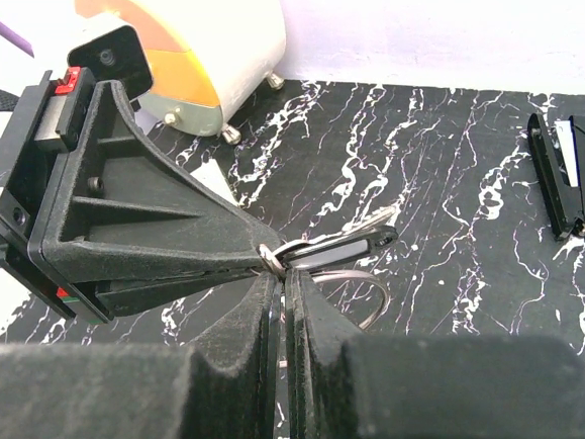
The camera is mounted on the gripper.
1. How far off is point (x=475, y=288) from whoever took this picture? Tell me briefly.
It's about 0.385 meters away.
2. Depth estimate for point (x=430, y=29), please. Tell me briefly.
Depth: 0.507 meters.
3. I'm wondering how far point (x=166, y=56) is from point (x=139, y=334). Tell me briefly.
Looks like 0.341 meters.
4. Tell me how far into the scene point (x=364, y=51) sits, measured from the camera. Tell me briefly.
0.579 meters, roughly.
5. For this image, determine the depth of point (x=303, y=23). Tell me briefly.
Around 0.588 meters.
6. What's the camera's distance to point (x=23, y=1)? Tell me briefly.
About 0.526 meters from the camera.
7. Estimate how far from the lens point (x=166, y=56) is. Tell me briefly.
Close to 0.491 meters.
8. So how far away from us is point (x=139, y=334) in this picture? Tell me briefly.
Approximately 0.476 meters.
